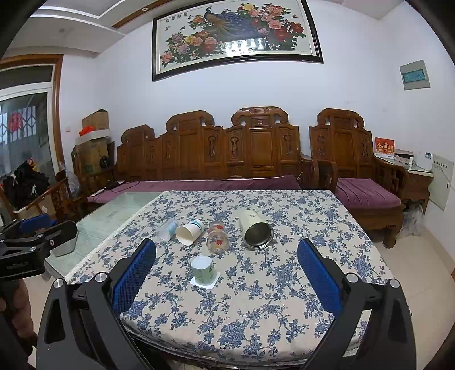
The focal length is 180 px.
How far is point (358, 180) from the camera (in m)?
1.229
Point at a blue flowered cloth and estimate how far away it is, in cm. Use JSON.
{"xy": [263, 312], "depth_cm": 29.4}
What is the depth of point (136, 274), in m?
0.082
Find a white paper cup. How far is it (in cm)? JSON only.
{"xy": [187, 233], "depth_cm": 53.3}
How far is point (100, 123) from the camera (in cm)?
174.3
